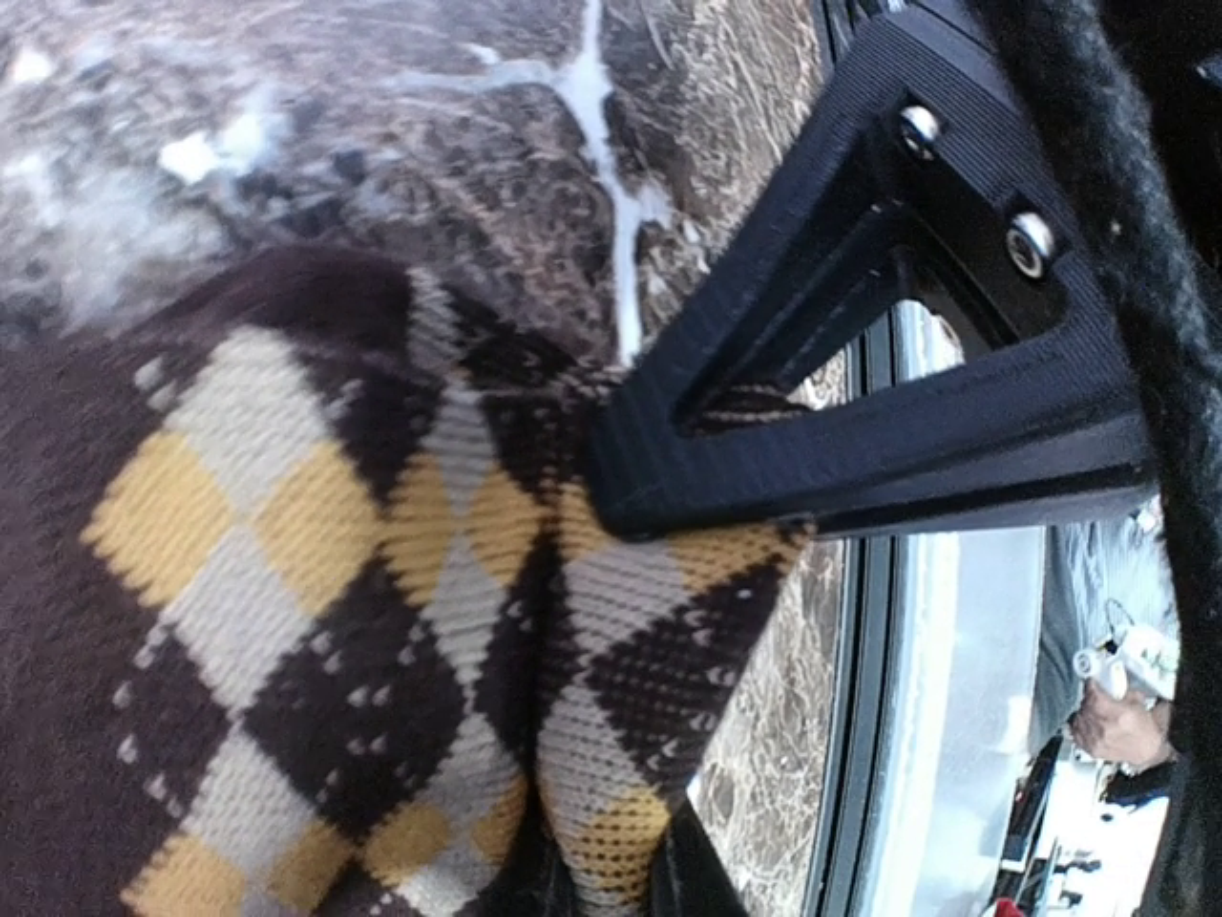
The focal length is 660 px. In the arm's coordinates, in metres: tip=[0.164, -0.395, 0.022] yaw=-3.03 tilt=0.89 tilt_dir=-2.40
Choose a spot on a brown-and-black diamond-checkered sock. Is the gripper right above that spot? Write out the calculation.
Brown-and-black diamond-checkered sock: pixel (337, 660)
Going straight down, the gripper lands at: (554, 779)
Gap right in the image ≈ -0.043 m
Gap up in the image ≈ 0.031 m
Image right, in the arm's axes = (cos(yaw), sin(yaw)) = (cos(-3.03), sin(-3.03)) = (-0.994, -0.111)
Image up, in the arm's axes = (-sin(yaw), cos(yaw)) = (0.111, -0.994)
Move = gap right × image right + gap up × image up = -0.043 × (-0.994, -0.111) + 0.031 × (0.111, -0.994) = (0.046, -0.026) m
New position = tip + move = (0.164, -0.395) + (0.046, -0.026) = (0.210, -0.421) m
Length of the move = √(0.046² + (-0.026)²) = 0.053 m
Lined up (within 0.02 m)? 0.053 ≥ 0.02, so no
